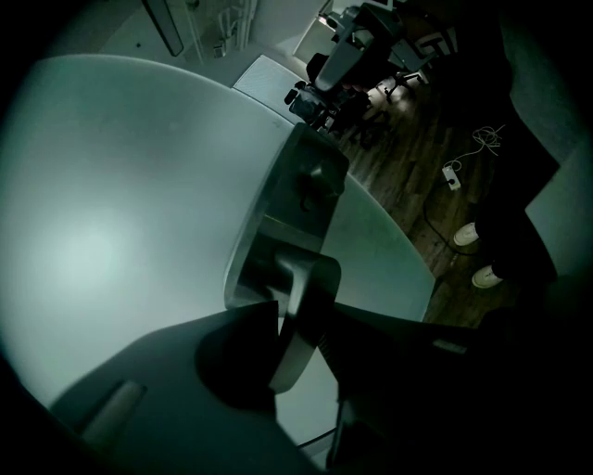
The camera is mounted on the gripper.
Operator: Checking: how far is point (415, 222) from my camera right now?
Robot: 31.9 inches
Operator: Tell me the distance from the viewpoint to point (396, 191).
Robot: 39.5 inches
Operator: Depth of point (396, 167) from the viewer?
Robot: 41.5 inches
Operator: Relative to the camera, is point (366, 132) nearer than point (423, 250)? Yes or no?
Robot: No
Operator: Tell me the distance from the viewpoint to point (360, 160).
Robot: 57.7 inches
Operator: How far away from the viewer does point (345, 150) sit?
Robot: 70.1 inches
